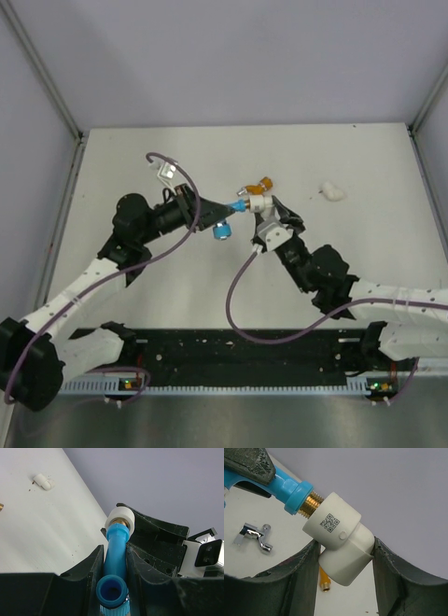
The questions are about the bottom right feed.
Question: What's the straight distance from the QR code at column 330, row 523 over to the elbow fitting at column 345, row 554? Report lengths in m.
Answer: 0.025m

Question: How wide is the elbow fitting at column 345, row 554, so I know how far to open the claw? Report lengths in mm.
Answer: 54mm

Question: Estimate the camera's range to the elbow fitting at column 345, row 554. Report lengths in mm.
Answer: 121mm

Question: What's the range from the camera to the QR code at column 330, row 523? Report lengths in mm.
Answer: 115mm

